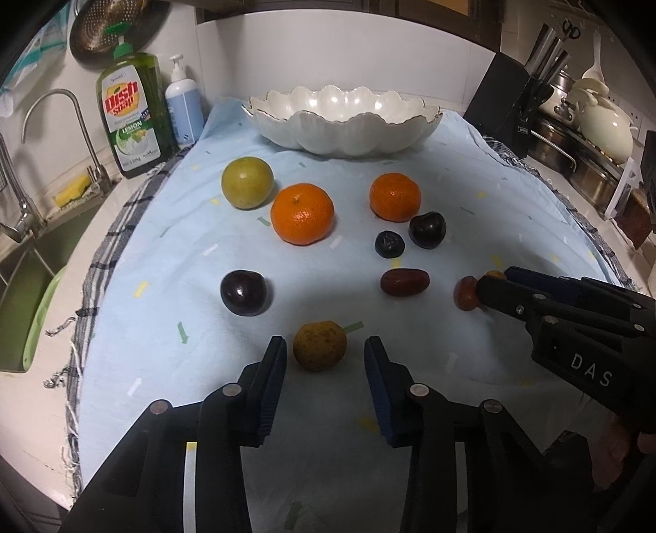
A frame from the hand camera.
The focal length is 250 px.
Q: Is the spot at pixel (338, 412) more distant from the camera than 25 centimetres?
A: no
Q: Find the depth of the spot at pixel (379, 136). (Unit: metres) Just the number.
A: 0.234
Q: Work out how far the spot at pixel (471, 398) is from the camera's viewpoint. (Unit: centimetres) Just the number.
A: 10.7
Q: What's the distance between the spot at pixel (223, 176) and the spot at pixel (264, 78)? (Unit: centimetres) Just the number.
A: 32.6
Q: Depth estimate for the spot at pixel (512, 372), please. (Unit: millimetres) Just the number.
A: 113
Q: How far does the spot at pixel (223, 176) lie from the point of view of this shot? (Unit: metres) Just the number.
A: 0.195
